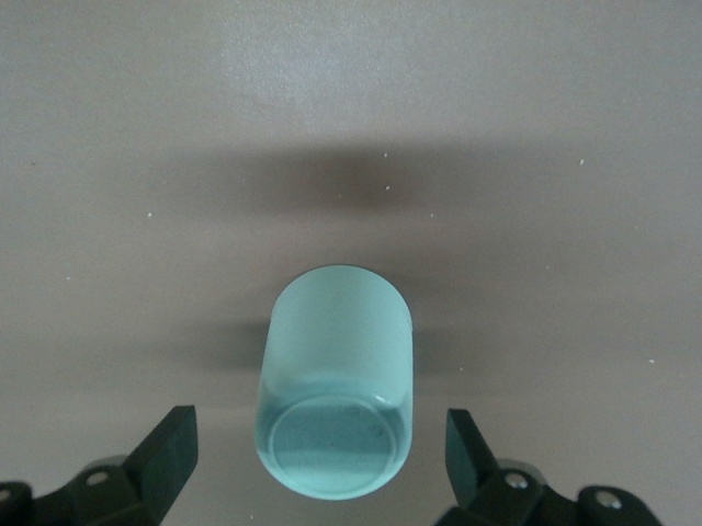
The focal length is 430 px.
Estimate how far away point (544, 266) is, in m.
0.210
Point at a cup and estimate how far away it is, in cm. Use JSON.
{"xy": [335, 389], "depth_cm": 13.7}
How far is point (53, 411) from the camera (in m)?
0.244
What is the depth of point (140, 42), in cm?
17.9
